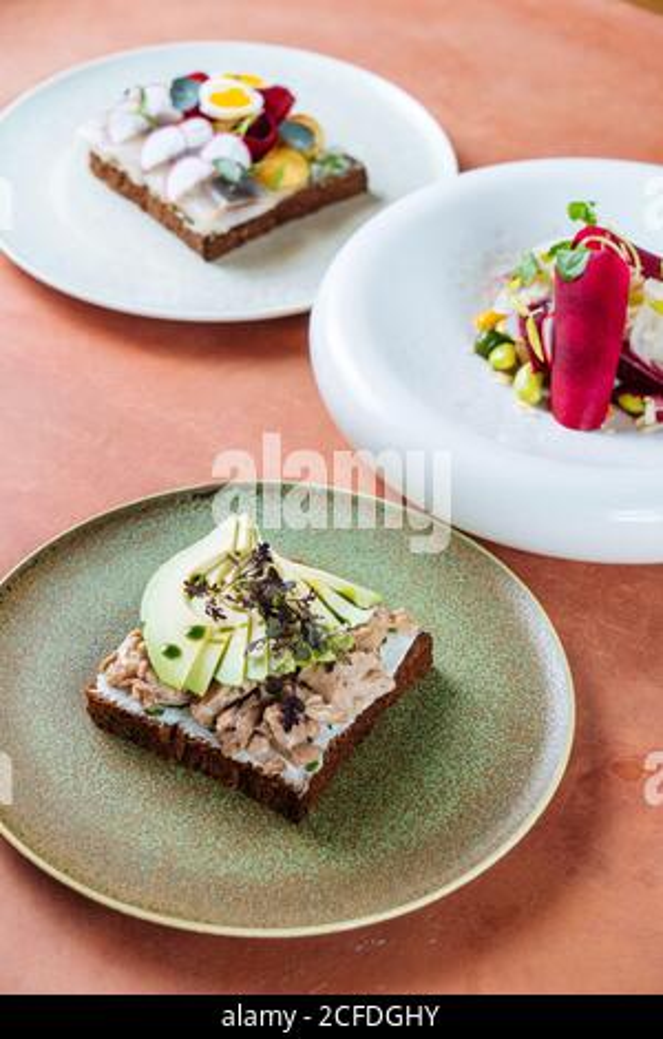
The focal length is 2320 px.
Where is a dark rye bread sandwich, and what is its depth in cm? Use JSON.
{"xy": [255, 666], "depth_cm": 91.8}
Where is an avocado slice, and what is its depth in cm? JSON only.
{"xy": [180, 609], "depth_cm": 93.7}
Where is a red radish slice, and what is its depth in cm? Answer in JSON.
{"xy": [588, 339], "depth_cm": 107.4}
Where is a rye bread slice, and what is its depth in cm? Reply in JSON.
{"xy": [250, 774], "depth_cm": 91.0}
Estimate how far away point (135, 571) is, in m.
1.009
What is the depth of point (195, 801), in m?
0.916
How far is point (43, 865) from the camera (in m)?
0.881
